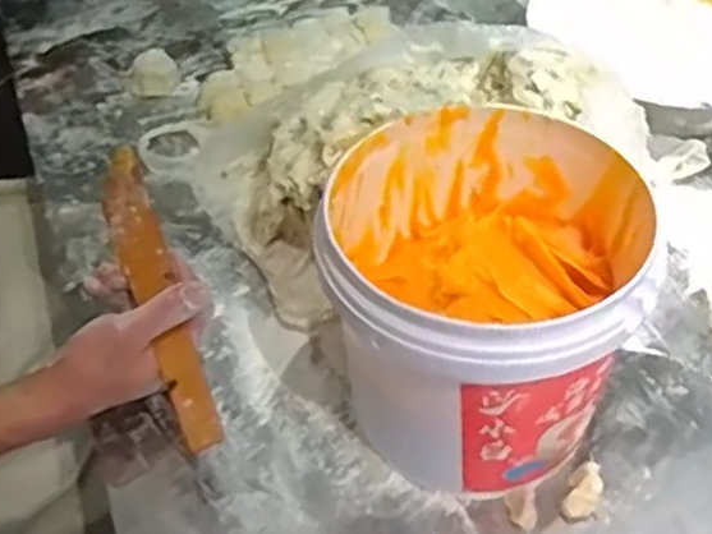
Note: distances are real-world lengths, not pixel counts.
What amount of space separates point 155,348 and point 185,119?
36.4 cm

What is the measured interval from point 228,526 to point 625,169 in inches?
13.75

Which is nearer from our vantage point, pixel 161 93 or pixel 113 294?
pixel 113 294

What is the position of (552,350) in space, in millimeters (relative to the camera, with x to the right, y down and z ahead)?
(104, 44, 440)

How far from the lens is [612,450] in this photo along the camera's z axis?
1.945ft

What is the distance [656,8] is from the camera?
873 mm

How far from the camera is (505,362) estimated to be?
0.44 m

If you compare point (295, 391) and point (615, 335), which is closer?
point (615, 335)

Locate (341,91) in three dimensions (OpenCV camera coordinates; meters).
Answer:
(-0.013, -0.164, 0.785)

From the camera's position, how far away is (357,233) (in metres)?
0.57

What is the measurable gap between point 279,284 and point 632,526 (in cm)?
33.1

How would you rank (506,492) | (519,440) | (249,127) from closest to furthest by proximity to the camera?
(519,440), (506,492), (249,127)

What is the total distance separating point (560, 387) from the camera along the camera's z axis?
47.3cm

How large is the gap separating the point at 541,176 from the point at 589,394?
160 millimetres

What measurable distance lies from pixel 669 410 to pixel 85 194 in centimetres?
56.2

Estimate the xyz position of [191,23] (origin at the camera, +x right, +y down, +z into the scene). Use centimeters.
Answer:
(-19.8, -29.3, 101.8)

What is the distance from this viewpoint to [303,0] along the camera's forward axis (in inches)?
42.16

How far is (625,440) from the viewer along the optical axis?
1.960 feet

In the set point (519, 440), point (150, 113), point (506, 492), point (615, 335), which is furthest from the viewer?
point (150, 113)

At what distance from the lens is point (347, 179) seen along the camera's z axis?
0.54 metres

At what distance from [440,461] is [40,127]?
0.56m

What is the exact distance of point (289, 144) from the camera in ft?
2.31

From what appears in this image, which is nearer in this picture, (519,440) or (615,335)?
(615,335)
